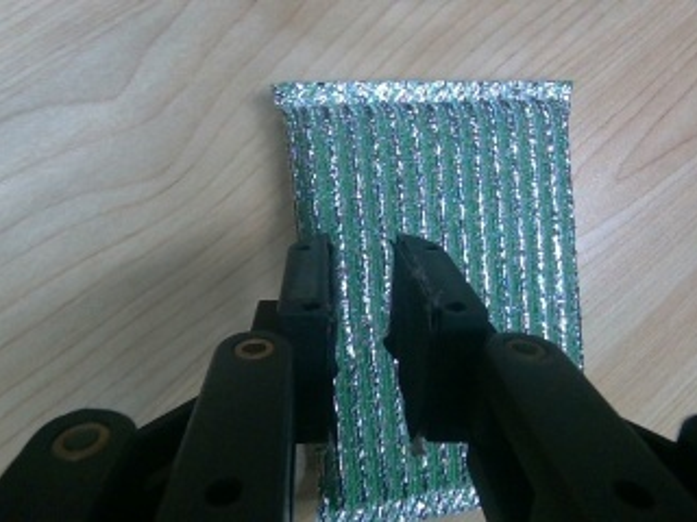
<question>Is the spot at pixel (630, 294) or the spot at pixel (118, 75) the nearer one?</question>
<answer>The spot at pixel (118, 75)</answer>
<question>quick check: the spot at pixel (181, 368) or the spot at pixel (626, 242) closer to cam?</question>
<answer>The spot at pixel (181, 368)</answer>
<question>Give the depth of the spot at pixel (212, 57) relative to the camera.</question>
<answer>5.4 inches</answer>
